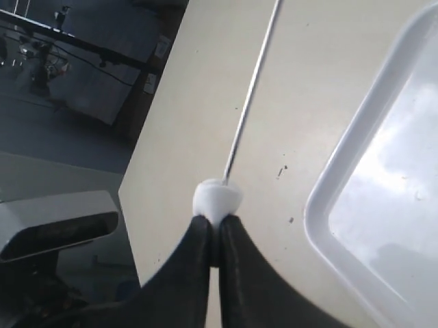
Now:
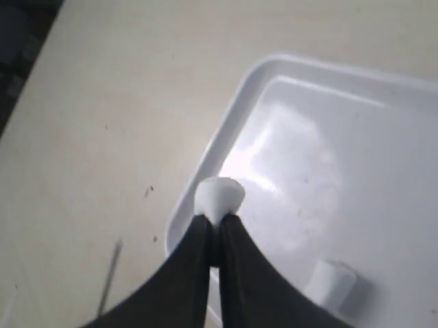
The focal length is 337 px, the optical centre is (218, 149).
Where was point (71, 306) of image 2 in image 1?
hidden
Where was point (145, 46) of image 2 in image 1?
[275, 23]
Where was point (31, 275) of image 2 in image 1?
[170, 245]
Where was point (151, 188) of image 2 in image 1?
[285, 167]
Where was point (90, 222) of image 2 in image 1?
hidden
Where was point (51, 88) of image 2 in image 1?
[183, 77]
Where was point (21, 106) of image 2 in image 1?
[158, 96]
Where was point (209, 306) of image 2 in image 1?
[361, 294]
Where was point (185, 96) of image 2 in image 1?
[323, 67]
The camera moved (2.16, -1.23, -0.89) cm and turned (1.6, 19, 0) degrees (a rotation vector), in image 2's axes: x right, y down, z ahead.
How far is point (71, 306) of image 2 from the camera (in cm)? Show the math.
Match in image 1: hidden, so can't triangulate
Estimated depth ≈ 36.4 cm
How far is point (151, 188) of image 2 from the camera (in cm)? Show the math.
Match in image 1: (285, 167)
Lens distortion: small
With the camera's turn undone = (285, 167) rotated by (-1.6, -19, 0) degrees = (172, 176)
Disparity in x = 172 - 151 = 21 px
Pixels from centre = 172 - 218 = -46 px
Depth = (focal length * move right - pixels from centre * move ahead) / disparity = (337 * 2.16 - (-46) * (-0.89)) / 21 = (727.92 - 40.94) / 21 = 686.98 / 21 = 32.7 cm
